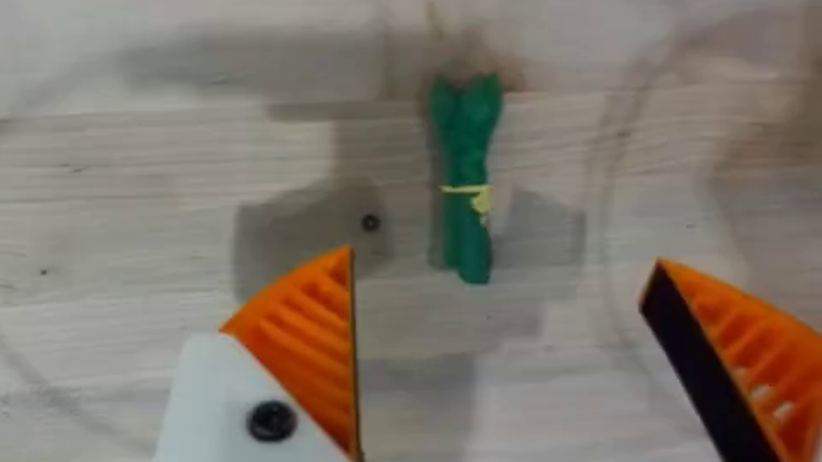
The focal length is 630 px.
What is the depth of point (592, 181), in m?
0.338
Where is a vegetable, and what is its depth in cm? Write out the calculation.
Location: (461, 177)
Opposite edges: (465, 83), (465, 282)
Apparent size = 282 - 83 = 199 px
Actual size: about 9.9 cm
Depth = focal length * actual size / apparent size = 630 * 9.9 / 199 = 31.3 cm
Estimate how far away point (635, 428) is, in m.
0.361
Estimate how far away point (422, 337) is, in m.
0.342
